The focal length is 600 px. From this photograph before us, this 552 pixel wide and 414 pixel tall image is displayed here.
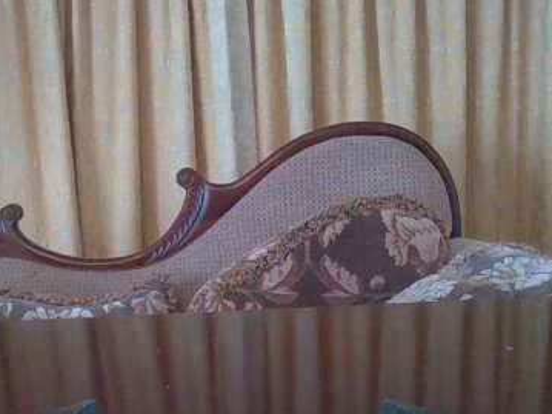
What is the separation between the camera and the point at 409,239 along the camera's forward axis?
1.609m

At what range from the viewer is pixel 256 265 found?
162.4 cm

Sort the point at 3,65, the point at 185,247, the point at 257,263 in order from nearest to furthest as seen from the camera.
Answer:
the point at 257,263 → the point at 185,247 → the point at 3,65

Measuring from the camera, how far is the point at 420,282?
1.429 m

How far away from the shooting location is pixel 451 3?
2.429m

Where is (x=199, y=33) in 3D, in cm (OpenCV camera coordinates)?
(-29.6, -65.5, 234.4)

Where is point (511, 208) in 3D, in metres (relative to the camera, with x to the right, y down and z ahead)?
(0.928, 0.013, 2.510)

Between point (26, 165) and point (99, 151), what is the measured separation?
0.295 meters

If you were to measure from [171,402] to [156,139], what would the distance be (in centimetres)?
202.7

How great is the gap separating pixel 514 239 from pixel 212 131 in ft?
4.157

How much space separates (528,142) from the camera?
249.4cm

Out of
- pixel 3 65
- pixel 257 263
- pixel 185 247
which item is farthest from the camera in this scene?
pixel 3 65

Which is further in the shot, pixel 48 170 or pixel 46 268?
pixel 48 170

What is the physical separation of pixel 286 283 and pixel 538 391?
3.825 ft

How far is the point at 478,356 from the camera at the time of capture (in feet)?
1.684

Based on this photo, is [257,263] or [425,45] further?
[425,45]

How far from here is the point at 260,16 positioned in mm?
2389

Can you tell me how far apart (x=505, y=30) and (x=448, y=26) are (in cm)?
22.4

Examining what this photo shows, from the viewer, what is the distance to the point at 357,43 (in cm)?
243.1

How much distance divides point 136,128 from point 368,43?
950 millimetres

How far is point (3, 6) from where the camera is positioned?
229.2 centimetres

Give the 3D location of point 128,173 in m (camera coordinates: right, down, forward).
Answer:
(-0.580, -0.133, 2.347)
